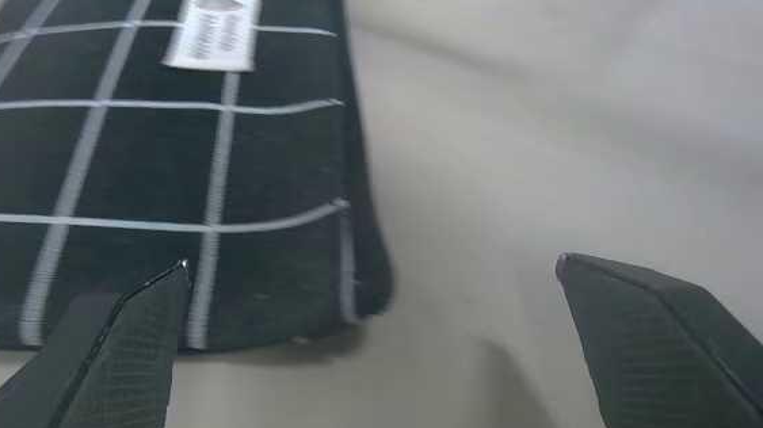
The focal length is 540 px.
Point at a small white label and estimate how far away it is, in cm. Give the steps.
Pixel: (216, 33)
Edges: (180, 21), (255, 31)
Span in the image = sqrt((255 - 180)^2 + (31 - 21)^2) = 76 px
Real span ≈ 2.5 cm
Distance = focal length * real span / span in the image = 540 * 2.5 / 76 = 17.8 cm
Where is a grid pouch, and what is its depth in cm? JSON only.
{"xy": [75, 164], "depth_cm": 13.4}
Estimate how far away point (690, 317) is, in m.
0.07
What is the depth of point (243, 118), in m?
0.15
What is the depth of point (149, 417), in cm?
8.0
